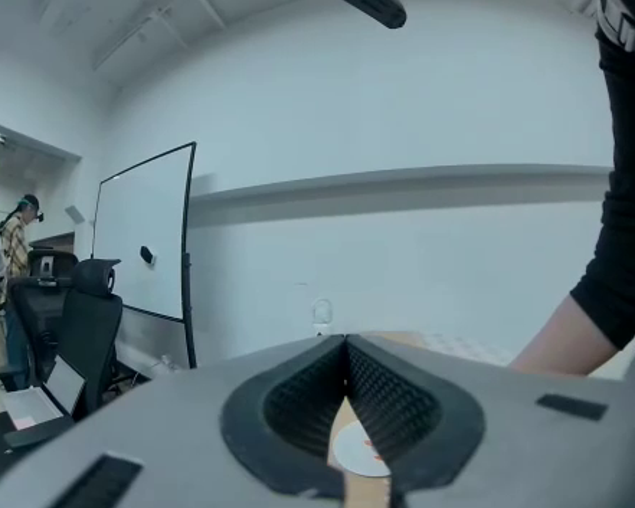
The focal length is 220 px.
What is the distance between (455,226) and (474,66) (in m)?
0.852

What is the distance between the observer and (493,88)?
2.166ft

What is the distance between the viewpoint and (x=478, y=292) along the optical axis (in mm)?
852

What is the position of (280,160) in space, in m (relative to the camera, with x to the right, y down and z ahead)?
(-0.193, -0.460, 1.009)

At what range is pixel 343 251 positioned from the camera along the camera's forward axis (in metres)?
1.064

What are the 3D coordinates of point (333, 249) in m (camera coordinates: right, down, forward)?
(0.079, -0.021, 1.081)

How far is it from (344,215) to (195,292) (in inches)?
44.59

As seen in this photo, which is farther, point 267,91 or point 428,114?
point 267,91

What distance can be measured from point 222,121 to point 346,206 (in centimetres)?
94.6

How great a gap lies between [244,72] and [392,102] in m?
1.023

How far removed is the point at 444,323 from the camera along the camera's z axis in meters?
0.910

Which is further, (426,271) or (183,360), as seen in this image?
(183,360)

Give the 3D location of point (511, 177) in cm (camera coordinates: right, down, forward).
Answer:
(94.3, -34.9, 77.0)

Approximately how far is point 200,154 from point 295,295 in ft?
3.402

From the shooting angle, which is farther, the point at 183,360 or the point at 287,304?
the point at 183,360

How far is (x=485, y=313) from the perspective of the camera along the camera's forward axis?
2.763 ft

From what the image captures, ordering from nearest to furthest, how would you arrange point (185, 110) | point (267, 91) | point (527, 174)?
point (527, 174)
point (267, 91)
point (185, 110)

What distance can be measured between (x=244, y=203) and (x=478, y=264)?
1.303 metres

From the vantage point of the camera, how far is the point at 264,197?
1.209 meters

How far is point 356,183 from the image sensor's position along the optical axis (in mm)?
1012

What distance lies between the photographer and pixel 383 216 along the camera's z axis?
3.256 feet

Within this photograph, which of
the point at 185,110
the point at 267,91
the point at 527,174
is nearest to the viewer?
the point at 527,174

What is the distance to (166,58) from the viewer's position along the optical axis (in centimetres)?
149.1
